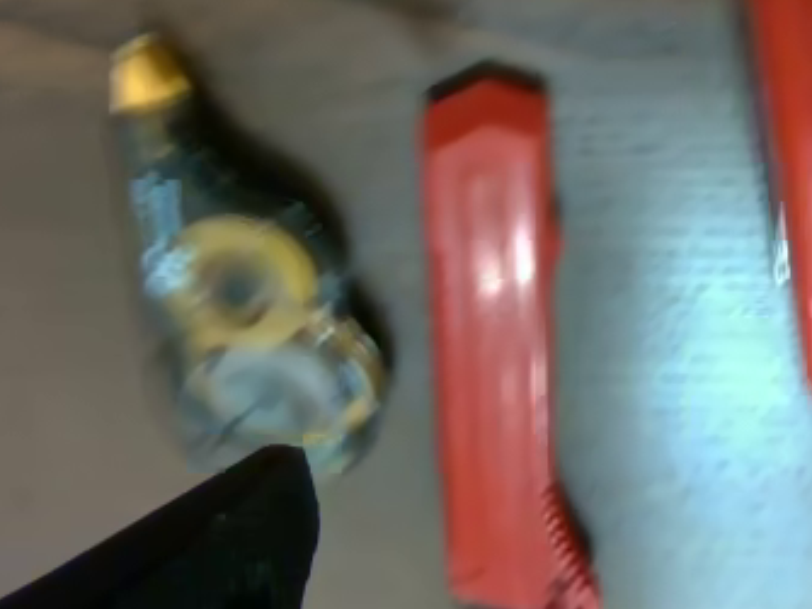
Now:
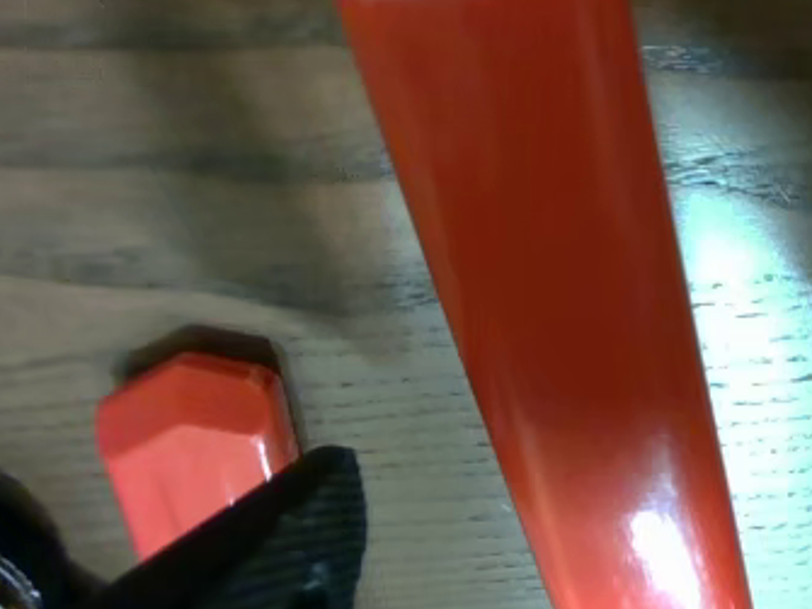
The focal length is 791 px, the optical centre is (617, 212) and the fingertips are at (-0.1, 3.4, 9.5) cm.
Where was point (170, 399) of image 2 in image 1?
[478, 106]
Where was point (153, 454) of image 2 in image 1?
[463, 147]
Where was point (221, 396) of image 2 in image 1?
[514, 107]
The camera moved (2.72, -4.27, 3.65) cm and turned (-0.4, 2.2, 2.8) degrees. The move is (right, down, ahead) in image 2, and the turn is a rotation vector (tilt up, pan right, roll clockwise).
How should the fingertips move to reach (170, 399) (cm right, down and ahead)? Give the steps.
Match in image 1: (478, 106)
Lens distortion: small
Corrected for the turn = (478, 106) rotated by (0.4, -2.2, -2.8) degrees = (441, 107)
Parallax in y = 107 - 399 = -292 px
Pixels from centre = 107 - 212 = -105 px
Depth = (focal length * move down - pixels from centre * move ahead) / parallax = (791 * (-4.27) - (-105) * 3.65) / (-292) = (-3377.57 - (-383.25)) / (-292) = -2994.32 / (-292) = 10.3 cm
Right of the camera = (x - centre x) * depth / focal length = (170 - 617) * 10.3 / 791 = -5.8 cm
Down from the camera = (y - centre y) * depth / focal length = (399 - 212) * 10.3 / 791 = 2.4 cm
Offset = (right, down, depth) - fingertips = (-5.8, 2.4, 10.3) - (-0.1, 3.4, 9.5) = (-5.7, -1.0, 0.8) cm
Would the fingertips close on that exact spot? no
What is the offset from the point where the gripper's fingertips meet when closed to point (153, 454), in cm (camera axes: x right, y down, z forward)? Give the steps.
Match in image 1: (463, 147)
Lens distortion: small
Corrected for the turn = (463, 147) rotated by (0.4, -2.2, -2.8) degrees = (428, 149)
Parallax in y = 149 - 454 = -305 px
Pixels from centre = 149 - 212 = -63 px
Depth = (focal length * move down - pixels from centre * move ahead) / parallax = (791 * (-4.27) - (-63) * 3.65) / (-305) = (-3377.57 - (-229.95)) / (-305) = -3147.62 / (-305) = 10.3 cm
Right of the camera = (x - centre x) * depth / focal length = (153 - 617) * 10.3 / 791 = -6.0 cm
Down from the camera = (y - centre y) * depth / focal length = (454 - 212) * 10.3 / 791 = 3.2 cm
Offset = (right, down, depth) - fingertips = (-6.0, 3.2, 10.3) - (-0.1, 3.4, 9.5) = (-5.9, -0.2, 0.8) cm
Would the fingertips close on that exact spot? no
